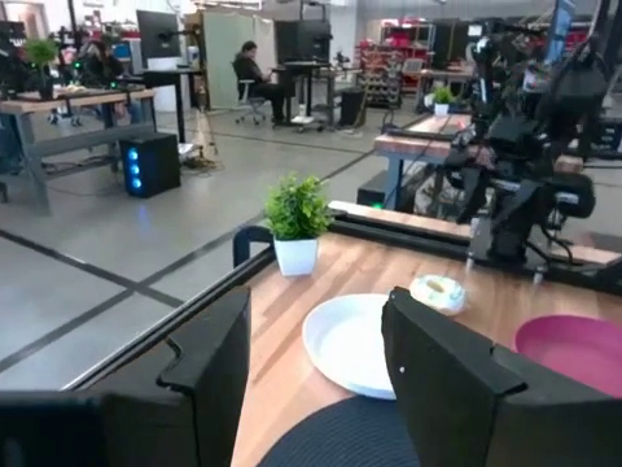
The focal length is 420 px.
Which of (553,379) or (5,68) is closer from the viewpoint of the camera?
(553,379)

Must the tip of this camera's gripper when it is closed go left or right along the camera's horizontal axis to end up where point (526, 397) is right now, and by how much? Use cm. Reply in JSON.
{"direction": "right", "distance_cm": 2.7}

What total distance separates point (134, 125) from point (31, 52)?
96.8cm

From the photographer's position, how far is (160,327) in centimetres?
54.2

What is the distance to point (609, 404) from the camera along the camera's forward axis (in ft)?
0.15

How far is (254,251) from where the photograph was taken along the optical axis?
0.78 meters

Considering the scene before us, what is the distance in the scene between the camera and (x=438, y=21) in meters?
4.69

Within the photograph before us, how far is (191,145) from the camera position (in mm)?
4554

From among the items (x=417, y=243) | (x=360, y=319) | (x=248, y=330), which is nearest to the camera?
(x=248, y=330)

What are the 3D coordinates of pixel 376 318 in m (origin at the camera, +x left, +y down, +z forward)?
(-0.092, 0.121, 0.603)

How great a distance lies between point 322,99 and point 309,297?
533.2 cm

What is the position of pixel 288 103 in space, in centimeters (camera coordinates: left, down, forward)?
(30.6, -170.7, 551.5)

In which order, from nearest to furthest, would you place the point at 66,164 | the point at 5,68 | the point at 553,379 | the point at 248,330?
the point at 553,379 → the point at 248,330 → the point at 5,68 → the point at 66,164

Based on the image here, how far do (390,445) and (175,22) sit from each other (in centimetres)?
470.6

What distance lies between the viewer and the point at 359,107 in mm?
5281

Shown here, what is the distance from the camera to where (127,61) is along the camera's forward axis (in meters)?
4.02

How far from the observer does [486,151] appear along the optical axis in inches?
23.35

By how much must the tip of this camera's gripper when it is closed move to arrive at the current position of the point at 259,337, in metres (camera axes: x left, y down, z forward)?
(0.072, 0.119, 0.447)

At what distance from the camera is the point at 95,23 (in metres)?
4.07

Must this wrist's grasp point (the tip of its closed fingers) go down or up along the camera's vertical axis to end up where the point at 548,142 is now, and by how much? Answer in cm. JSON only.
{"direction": "up", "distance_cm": 14.3}

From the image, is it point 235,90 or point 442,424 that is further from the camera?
point 235,90

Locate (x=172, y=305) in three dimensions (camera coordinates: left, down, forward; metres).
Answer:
(0.726, 0.377, 2.158)

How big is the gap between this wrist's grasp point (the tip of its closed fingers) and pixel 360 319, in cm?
50.3

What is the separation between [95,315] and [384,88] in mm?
4261

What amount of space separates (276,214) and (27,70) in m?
3.44

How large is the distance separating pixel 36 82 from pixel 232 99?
2568 mm

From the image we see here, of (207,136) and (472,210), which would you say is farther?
(207,136)
